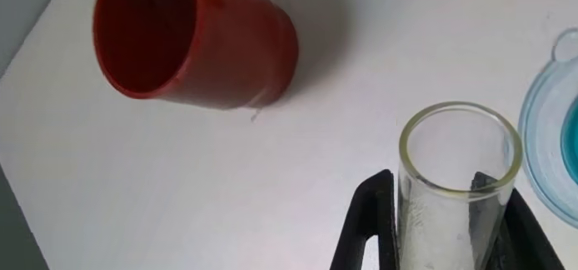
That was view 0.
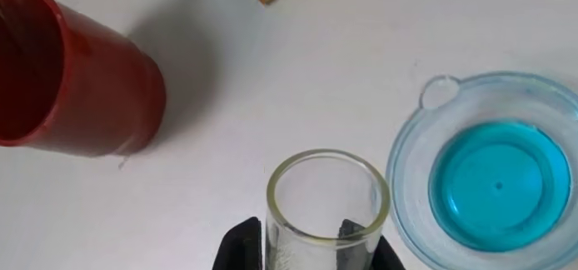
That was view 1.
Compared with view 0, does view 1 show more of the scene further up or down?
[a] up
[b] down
[a] up
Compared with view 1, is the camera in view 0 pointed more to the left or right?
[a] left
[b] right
[a] left
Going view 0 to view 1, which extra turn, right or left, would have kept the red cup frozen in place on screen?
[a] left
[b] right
[a] left
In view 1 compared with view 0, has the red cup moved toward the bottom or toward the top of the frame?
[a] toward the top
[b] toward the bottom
[b] toward the bottom
